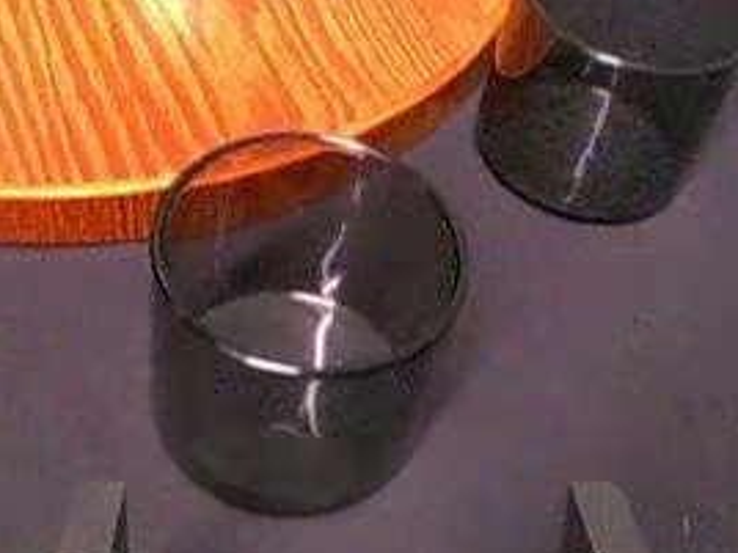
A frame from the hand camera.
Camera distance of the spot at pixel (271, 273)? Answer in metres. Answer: Roughly 0.279 metres.
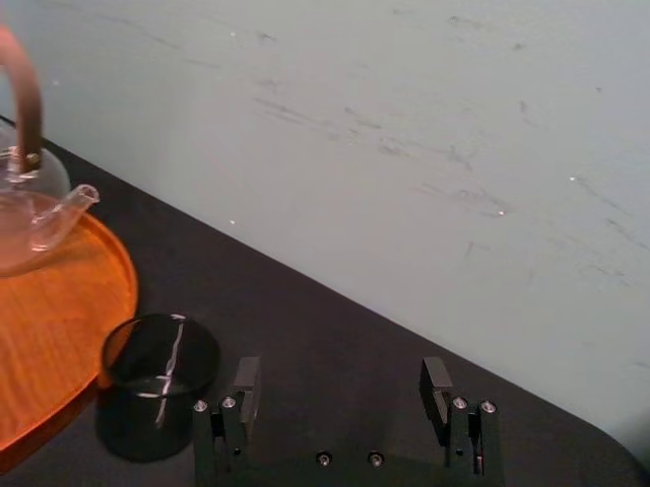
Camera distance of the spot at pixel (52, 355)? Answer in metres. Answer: Roughly 0.266 metres.
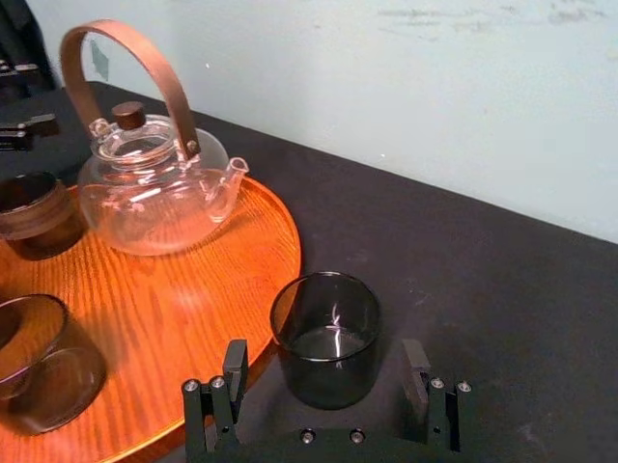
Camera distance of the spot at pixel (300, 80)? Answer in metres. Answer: Roughly 0.459 metres.
